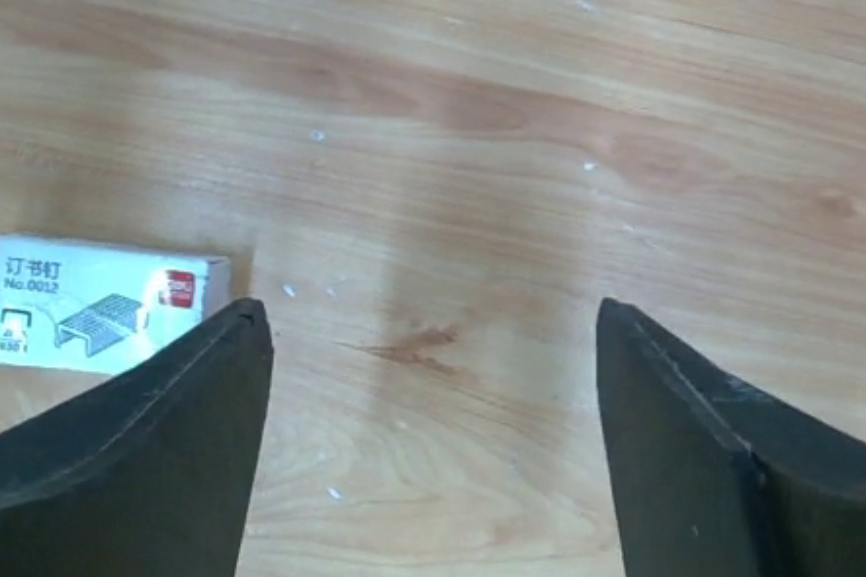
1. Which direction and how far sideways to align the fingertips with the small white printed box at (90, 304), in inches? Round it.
left by 3 in
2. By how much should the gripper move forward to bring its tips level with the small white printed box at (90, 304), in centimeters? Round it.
3 cm
